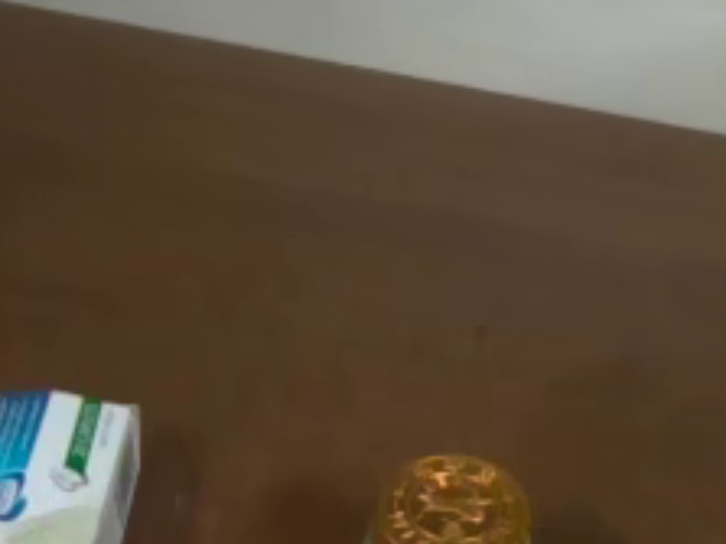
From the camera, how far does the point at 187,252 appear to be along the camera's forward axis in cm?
45.5

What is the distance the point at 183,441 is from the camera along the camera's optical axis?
36.0cm

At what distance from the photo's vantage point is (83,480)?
30.2cm

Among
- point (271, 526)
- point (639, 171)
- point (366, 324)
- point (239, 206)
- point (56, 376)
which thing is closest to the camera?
point (271, 526)

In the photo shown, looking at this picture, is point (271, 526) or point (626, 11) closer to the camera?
point (271, 526)

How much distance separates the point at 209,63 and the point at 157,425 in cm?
30.3

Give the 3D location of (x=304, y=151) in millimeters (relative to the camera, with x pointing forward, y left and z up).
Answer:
(536, 26, 59)

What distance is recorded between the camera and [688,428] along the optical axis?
14.74 inches

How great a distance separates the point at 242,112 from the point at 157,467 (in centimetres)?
26.2

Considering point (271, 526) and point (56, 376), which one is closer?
point (271, 526)

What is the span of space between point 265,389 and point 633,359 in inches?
5.50

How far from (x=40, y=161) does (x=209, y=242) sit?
10.0 centimetres

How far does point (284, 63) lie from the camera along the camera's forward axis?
24.78 inches

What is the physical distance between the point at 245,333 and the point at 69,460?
0.367 feet

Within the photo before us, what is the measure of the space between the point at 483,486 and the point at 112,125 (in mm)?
334

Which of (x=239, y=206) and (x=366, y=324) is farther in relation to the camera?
(x=239, y=206)

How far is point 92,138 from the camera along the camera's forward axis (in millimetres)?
532

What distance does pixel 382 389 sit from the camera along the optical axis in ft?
1.266

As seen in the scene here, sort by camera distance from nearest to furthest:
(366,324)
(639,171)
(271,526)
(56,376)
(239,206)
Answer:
1. (271,526)
2. (56,376)
3. (366,324)
4. (239,206)
5. (639,171)

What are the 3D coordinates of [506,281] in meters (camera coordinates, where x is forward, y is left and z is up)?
(0.450, -0.062, -0.004)

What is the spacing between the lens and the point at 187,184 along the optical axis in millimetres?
502

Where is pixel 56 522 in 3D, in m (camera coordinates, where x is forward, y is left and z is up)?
(0.289, 0.074, -0.062)

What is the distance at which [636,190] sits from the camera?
0.529 meters
